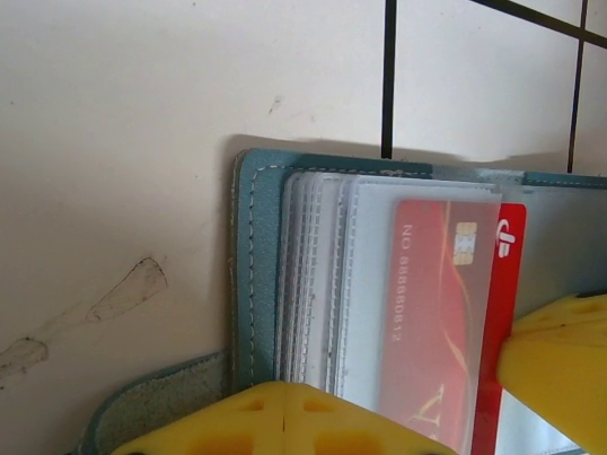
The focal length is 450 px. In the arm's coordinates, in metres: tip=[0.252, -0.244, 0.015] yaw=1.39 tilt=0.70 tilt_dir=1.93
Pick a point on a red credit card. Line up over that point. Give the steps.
Red credit card: at (443, 239)
Where the gripper would land: (264, 391)
Gap right in the picture ≈ 0.041 m
Gap up in the picture ≈ 0.033 m
Picture right, in the arm's axes = (cos(yaw), sin(yaw)) = (cos(1.39), sin(1.39)) = (0.180, 0.984)
Picture up, in the arm's axes = (-sin(yaw), cos(yaw)) = (-0.984, 0.180)
Move = gap right × picture right + gap up × picture up = 0.041 × (0.180, 0.984) + 0.033 × (-0.984, 0.180) = (-0.025, 0.046) m
Goal = tip + move = (0.252, -0.244) + (-0.025, 0.046) = (0.227, -0.198) m
Distance to move = √((-0.025)² + 0.046²) = 0.052 m
Lined up to begin with (within 0.02 m)? 0.052 ≥ 0.02, so no
